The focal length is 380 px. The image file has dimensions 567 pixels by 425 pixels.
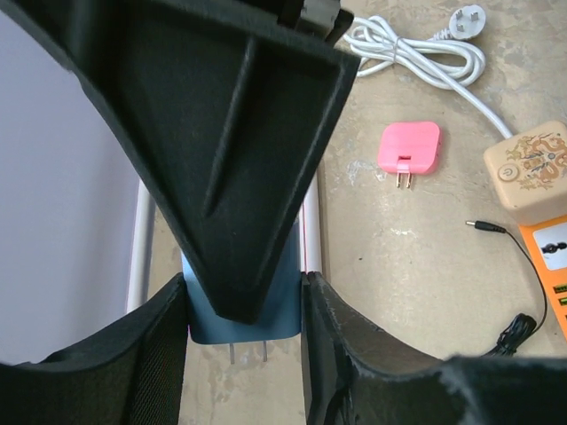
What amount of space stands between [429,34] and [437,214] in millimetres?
222

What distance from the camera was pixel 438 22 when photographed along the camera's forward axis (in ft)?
1.490

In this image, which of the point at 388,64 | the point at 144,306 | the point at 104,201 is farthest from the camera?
the point at 104,201

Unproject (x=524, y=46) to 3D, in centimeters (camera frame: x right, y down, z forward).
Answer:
(24.3, -16.7, 38.7)

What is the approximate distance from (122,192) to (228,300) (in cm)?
68.3

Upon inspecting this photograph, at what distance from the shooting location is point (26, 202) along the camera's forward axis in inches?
23.25

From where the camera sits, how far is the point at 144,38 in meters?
0.090

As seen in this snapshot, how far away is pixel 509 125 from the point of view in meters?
0.379

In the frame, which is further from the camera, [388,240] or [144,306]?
[388,240]

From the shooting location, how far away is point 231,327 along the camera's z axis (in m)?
0.128

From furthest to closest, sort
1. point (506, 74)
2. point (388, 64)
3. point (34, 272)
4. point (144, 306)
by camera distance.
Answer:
1. point (34, 272)
2. point (388, 64)
3. point (506, 74)
4. point (144, 306)

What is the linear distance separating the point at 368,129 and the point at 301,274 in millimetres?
369

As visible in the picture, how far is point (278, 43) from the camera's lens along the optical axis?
0.083 meters

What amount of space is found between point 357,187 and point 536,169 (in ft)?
0.697

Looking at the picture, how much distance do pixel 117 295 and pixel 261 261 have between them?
653mm

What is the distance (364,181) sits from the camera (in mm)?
462

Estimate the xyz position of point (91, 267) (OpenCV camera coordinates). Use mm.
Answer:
(-334, 96, 652)

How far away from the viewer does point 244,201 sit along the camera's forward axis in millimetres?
102

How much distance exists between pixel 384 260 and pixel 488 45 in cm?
25.5

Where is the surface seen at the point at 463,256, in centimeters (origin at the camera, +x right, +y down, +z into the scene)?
(17.5, 4.3, 37.4)

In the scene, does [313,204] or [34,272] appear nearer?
[313,204]

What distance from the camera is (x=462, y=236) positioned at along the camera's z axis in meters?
0.379

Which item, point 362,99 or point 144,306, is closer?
point 144,306
